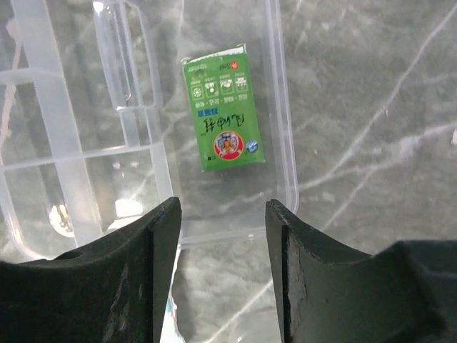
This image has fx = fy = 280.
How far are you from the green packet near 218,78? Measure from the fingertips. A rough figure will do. I estimate 0.06 metres.
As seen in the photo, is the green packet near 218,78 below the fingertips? No.
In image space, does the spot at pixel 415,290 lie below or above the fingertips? In the photo, the spot at pixel 415,290 is below the fingertips.
